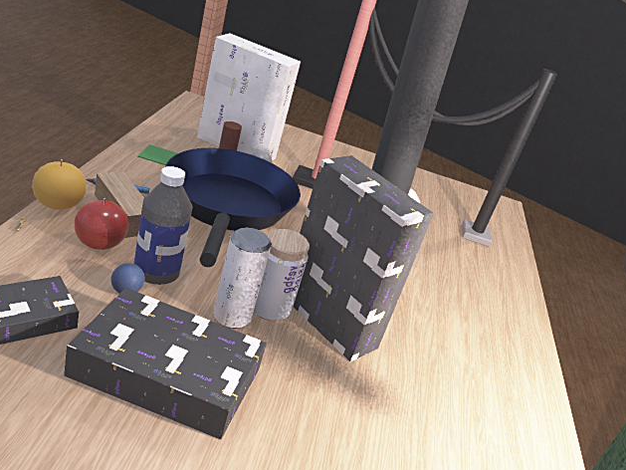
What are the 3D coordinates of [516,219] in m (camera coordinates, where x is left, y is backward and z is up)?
(-0.461, -1.394, 0.035)

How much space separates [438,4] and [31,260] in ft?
2.088

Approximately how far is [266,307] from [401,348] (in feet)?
0.683

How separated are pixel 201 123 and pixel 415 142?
58.3 cm

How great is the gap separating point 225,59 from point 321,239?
539 mm

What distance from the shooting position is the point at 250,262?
791mm

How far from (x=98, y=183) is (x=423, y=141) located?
525 mm

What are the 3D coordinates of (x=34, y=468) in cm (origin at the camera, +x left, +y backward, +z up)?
(26.6, -61.8, -22.3)

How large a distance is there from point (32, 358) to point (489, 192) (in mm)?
855

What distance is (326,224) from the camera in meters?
0.837

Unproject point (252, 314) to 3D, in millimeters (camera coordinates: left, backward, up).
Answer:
(82, -859, -108)

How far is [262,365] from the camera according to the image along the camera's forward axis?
0.808m

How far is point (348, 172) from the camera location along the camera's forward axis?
0.808 meters

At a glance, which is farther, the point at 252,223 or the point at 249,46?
the point at 249,46

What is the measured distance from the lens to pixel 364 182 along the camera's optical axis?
796 mm

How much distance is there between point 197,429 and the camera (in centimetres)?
69.9

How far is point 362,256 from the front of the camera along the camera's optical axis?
0.799 m

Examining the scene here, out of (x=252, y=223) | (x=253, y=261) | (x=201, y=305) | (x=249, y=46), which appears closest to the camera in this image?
(x=253, y=261)

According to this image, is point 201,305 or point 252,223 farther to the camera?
point 252,223

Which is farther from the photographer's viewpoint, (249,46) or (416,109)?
(249,46)

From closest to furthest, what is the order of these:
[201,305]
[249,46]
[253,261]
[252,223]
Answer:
[253,261], [201,305], [252,223], [249,46]

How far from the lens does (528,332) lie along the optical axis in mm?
1027

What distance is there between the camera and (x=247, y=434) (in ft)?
2.336
